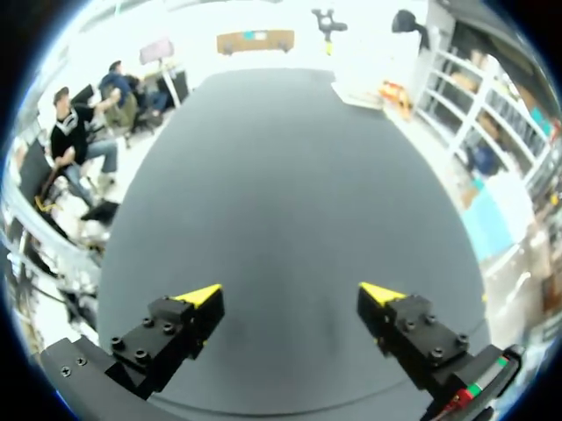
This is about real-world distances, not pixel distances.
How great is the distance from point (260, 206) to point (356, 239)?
14.1cm

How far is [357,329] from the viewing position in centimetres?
18.1

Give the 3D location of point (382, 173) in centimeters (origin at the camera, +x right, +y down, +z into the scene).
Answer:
(17.8, -8.8, 32.3)

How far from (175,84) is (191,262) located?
2749 mm

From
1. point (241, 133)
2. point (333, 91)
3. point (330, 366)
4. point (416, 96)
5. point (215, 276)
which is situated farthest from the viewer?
point (416, 96)

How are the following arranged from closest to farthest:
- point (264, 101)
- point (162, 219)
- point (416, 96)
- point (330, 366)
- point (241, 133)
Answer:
1. point (330, 366)
2. point (162, 219)
3. point (241, 133)
4. point (264, 101)
5. point (416, 96)

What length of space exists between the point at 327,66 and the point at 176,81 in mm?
2114

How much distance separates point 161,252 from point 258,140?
0.881 ft

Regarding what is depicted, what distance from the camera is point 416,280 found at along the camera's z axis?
0.704 feet

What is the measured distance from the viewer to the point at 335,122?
41.2 cm

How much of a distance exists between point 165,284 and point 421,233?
0.390 metres

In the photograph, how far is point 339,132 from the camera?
386 mm

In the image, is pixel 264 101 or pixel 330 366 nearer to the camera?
pixel 330 366

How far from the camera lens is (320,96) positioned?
510 millimetres

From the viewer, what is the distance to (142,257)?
20.4cm

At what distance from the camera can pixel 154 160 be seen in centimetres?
31.1

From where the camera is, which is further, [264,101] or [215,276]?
[264,101]

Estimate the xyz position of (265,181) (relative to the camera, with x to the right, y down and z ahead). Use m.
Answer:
(-0.038, -0.059, 0.288)

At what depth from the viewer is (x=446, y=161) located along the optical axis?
1.713 metres

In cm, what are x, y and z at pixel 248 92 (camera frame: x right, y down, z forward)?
(-13.7, -41.2, 49.9)

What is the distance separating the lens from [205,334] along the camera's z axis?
79 millimetres

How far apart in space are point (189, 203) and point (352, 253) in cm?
24.7

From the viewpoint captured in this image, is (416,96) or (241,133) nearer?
(241,133)
